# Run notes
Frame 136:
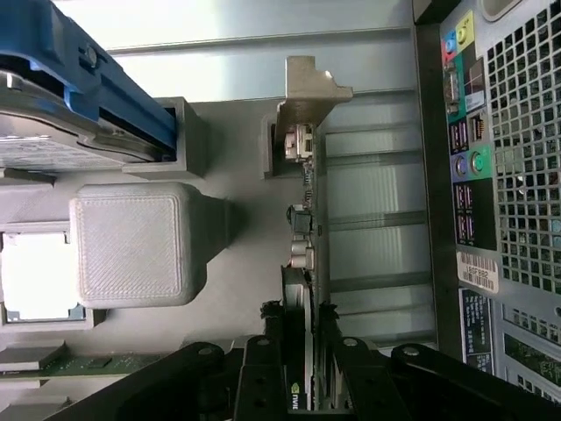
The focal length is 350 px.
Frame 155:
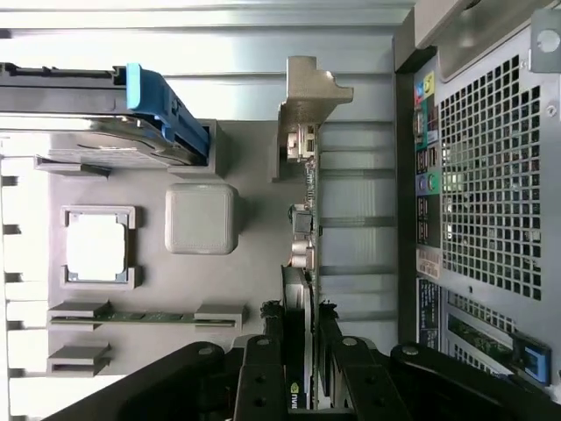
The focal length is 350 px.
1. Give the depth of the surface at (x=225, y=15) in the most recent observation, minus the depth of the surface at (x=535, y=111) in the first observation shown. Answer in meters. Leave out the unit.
0.142
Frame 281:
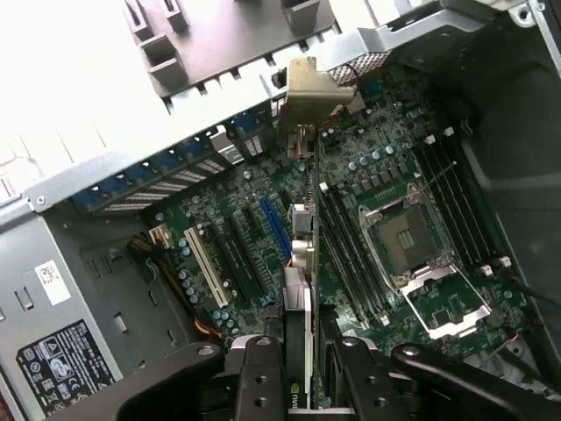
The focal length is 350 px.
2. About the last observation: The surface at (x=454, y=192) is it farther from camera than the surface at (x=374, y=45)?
Yes
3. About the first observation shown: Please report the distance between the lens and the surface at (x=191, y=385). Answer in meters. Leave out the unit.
0.091
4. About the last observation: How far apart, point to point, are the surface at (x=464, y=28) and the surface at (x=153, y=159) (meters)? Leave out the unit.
0.222
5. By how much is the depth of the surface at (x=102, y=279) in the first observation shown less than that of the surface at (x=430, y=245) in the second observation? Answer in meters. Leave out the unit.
0.170
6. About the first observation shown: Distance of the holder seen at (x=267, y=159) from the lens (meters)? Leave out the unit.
0.178
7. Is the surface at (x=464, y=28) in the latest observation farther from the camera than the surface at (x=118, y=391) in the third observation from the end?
Yes
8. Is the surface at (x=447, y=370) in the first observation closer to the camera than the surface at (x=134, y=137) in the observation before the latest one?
Yes
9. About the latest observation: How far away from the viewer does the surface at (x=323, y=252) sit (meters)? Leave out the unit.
0.358
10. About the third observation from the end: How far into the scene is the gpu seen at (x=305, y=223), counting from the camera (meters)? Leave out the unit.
0.149
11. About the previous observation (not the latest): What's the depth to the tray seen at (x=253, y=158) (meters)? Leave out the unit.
0.279
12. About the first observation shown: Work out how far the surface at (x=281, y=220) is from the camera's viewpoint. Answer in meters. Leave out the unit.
0.219
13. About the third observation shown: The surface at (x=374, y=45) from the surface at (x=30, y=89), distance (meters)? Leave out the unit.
0.368
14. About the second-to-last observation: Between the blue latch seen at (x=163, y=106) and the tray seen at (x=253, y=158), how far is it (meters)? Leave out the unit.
0.147
